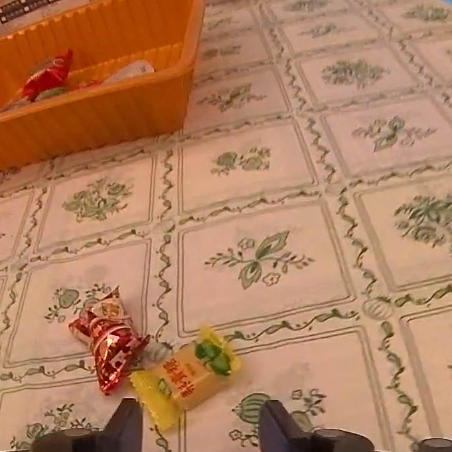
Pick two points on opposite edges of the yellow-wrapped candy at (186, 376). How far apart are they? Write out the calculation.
Real span ≈ 2.4 cm
Edge pixels: (172, 356), (203, 400)
Span in the image = √((203 - 172)² + (400 - 356)²) = 54 px
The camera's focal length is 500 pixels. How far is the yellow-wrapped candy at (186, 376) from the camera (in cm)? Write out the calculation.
Distance from the camera = focal length · real span / span in the image = 500 · 2.4 / 54 = 22.2 cm
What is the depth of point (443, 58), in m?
0.332
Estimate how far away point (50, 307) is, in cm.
27.5
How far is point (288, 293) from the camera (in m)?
0.234
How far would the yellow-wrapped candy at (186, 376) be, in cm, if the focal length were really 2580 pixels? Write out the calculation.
Distance from the camera = focal length · real span / span in the image = 2580 · 2.4 / 54 = 114.7 cm
